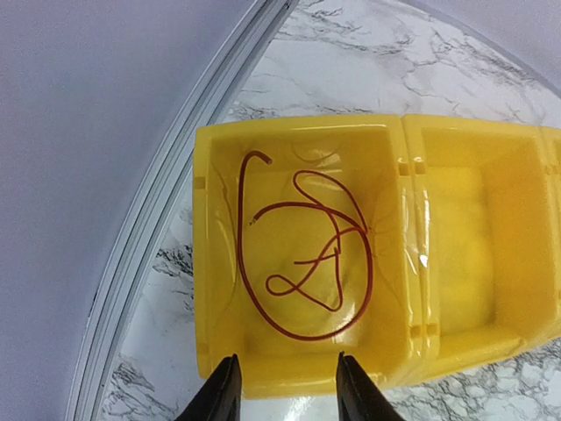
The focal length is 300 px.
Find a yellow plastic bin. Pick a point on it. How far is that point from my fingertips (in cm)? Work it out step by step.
Where the fingertips would meet: pixel (288, 370), depth ≈ 9.3 cm
Yellow plastic bin: pixel (357, 151), depth ≈ 18.2 cm
Forward = object depth - fingertip depth = 18.2 - 9.3 = 8.9 cm
Right of the fingertips ≈ 4.4 cm
Down from the fingertips ≈ -9.5 cm
Total distance = √(forward² + right² + down²) = √(8.9² + 4.4² + (-9.5)²) = 13.7 cm
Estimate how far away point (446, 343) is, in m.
0.192
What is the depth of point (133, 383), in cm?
21.4
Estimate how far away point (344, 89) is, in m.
0.246
